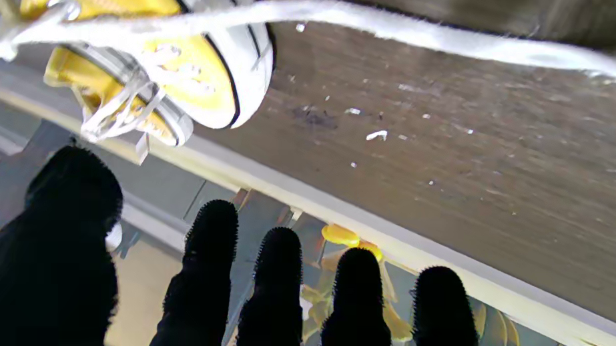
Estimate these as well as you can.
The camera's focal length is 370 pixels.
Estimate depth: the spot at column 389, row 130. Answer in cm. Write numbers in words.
twenty-seven centimetres
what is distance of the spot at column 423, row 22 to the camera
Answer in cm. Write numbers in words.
sixteen centimetres
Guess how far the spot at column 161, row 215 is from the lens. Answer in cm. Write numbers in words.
fifty-eight centimetres
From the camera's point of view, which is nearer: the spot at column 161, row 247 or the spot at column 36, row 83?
the spot at column 161, row 247
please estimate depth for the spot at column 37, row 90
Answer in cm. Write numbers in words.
sixty-nine centimetres
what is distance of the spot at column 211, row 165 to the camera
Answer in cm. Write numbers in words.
fifty-nine centimetres
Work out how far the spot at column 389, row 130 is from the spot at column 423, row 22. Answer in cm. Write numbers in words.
twelve centimetres
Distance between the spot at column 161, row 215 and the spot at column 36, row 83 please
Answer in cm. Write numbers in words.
forty-three centimetres
